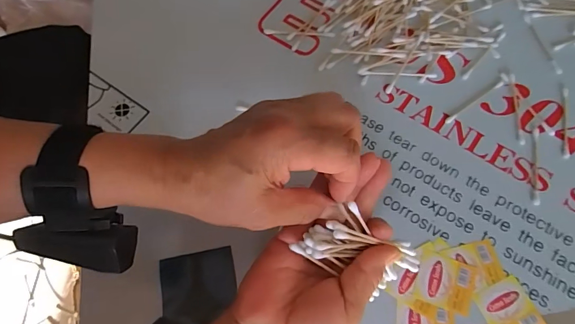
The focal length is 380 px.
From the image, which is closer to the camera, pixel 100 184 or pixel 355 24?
pixel 100 184

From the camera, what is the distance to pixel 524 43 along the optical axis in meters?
0.38

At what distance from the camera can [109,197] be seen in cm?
22.8

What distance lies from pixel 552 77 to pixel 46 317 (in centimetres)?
87.3

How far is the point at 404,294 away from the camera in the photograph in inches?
11.79

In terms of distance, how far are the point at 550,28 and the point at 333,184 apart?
318 mm

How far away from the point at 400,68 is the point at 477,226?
6.39 inches

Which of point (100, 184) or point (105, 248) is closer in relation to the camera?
point (100, 184)

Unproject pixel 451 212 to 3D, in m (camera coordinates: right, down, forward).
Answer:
(0.139, 0.043, 0.324)

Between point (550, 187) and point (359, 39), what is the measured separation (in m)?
0.22

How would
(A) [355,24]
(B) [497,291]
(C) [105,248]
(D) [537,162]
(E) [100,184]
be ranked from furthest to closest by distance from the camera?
(A) [355,24]
(D) [537,162]
(B) [497,291]
(C) [105,248]
(E) [100,184]

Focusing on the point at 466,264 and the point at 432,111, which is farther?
the point at 432,111

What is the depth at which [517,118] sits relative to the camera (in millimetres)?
353

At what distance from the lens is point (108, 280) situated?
41.1 cm

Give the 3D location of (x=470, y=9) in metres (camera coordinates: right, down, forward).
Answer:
(0.189, -0.158, 0.396)

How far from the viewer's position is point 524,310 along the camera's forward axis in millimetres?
294

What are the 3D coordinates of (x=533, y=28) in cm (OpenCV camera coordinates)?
(25.0, -13.5, 38.8)

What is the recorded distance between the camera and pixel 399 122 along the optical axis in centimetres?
35.7

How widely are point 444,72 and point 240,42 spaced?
0.679 feet

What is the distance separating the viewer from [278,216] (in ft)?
0.72

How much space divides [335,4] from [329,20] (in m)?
0.02

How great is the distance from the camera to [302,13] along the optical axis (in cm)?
40.8

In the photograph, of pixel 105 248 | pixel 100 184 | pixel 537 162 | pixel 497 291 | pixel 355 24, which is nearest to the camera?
pixel 100 184
